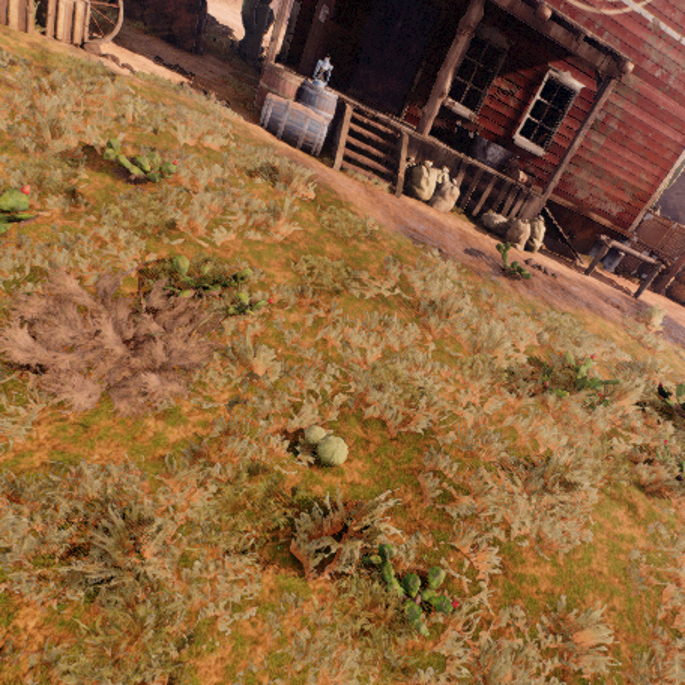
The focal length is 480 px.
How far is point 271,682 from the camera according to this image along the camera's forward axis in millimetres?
2534

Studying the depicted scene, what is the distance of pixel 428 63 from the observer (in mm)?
10816

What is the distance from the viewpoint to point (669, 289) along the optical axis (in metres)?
13.9

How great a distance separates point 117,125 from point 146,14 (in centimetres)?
822

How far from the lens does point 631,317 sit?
8186 mm

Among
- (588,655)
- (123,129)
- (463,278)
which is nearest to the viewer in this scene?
(588,655)

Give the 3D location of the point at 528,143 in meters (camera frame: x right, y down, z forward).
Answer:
(4.57, -4.82, 11.66)

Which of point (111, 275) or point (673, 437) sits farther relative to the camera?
point (673, 437)

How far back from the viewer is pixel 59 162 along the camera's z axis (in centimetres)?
504

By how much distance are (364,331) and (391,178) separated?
17.3ft

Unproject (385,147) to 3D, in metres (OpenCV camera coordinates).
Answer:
(0.91, -3.87, 9.85)

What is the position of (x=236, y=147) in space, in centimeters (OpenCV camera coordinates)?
(-136, -255, 670)

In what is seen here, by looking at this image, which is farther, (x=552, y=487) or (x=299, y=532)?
(x=552, y=487)

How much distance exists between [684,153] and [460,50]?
23.7 ft

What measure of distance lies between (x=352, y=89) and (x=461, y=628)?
15.0m

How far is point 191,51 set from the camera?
12.8m

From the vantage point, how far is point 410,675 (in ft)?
8.85

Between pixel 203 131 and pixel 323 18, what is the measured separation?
459 centimetres

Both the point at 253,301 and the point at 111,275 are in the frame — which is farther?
the point at 253,301

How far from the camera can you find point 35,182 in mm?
4857

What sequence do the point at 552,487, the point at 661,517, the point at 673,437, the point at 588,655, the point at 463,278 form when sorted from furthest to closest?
the point at 463,278 > the point at 673,437 > the point at 661,517 > the point at 552,487 > the point at 588,655

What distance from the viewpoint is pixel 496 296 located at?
21.1 ft

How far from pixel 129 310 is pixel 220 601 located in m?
2.37
